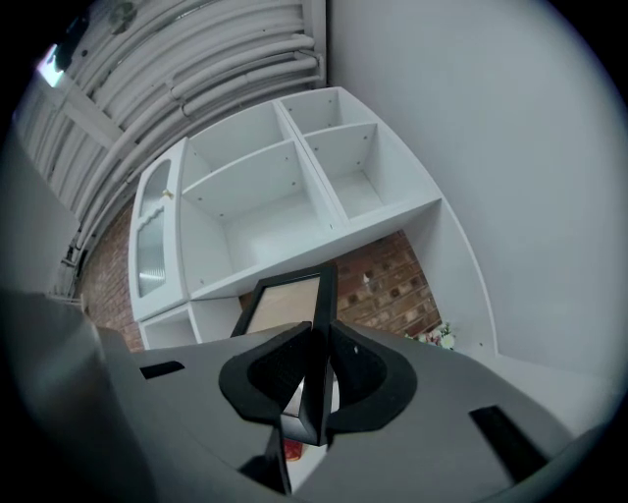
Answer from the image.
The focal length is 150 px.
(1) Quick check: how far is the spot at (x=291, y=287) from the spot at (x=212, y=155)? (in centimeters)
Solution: 75.8 cm
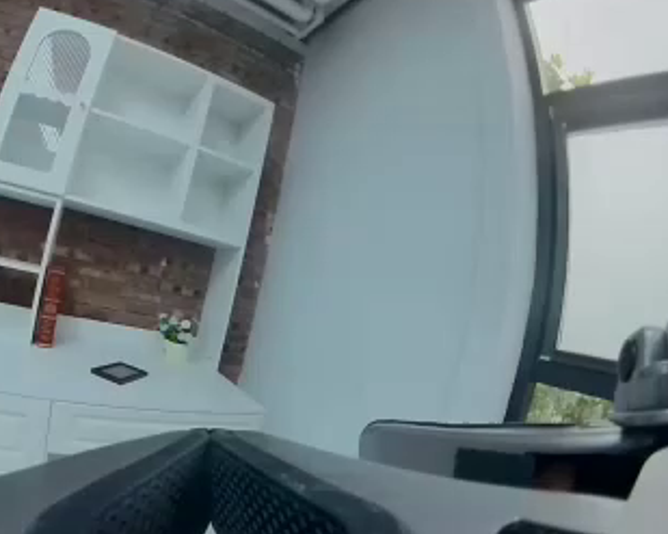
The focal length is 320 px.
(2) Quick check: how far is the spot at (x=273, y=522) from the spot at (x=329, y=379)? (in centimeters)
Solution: 122.2 cm
